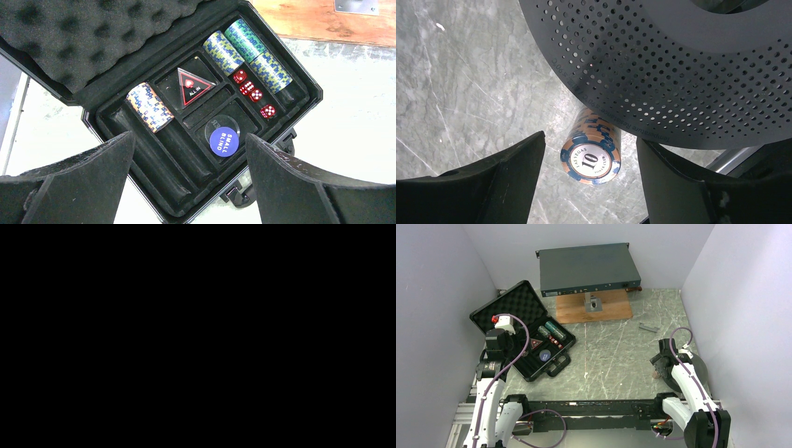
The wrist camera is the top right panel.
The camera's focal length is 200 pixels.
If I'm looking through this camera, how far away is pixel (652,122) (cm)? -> 11.5 cm.
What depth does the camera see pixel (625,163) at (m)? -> 0.211 m.
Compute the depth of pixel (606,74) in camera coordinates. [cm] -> 10.7 cm.
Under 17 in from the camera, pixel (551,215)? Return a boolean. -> True
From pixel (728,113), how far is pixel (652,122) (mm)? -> 40 mm.
